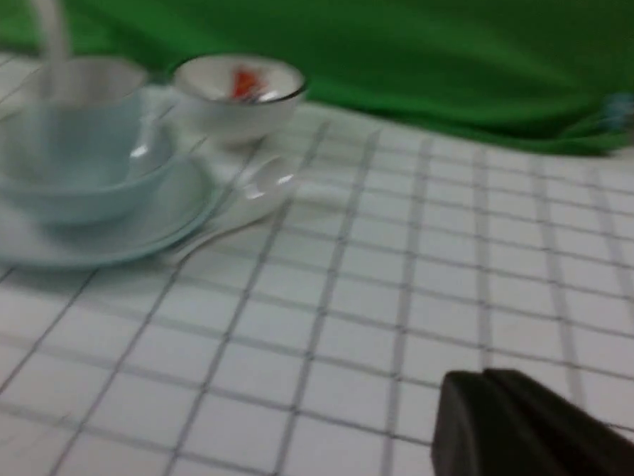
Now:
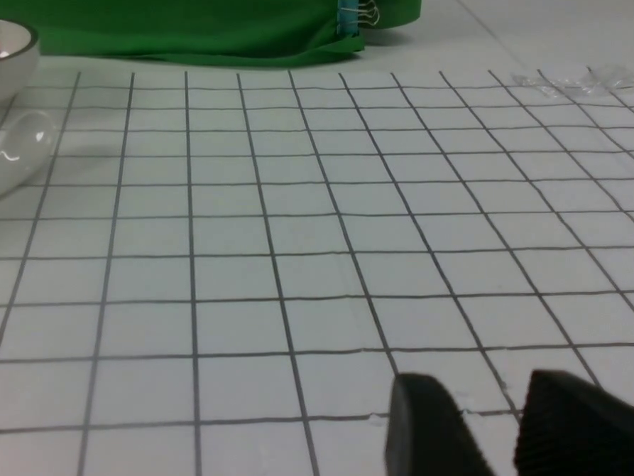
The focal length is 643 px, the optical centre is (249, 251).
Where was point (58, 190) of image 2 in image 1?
[287, 234]
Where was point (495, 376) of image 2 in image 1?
out of view
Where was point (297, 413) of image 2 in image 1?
out of view
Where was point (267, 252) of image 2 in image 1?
[477, 344]
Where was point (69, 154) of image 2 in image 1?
[303, 201]
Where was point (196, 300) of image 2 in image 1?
[399, 378]
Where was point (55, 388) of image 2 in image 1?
[253, 430]
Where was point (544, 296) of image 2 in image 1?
out of view
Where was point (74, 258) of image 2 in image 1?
[290, 306]
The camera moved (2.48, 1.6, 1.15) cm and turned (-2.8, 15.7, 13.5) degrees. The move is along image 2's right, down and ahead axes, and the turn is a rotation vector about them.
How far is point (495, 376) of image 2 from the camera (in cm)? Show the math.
Same point in image 1: out of view, so can't triangulate
Depth ~ 30.7 cm
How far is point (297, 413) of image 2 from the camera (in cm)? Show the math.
Same point in image 1: out of view, so can't triangulate
Depth ~ 28.6 cm
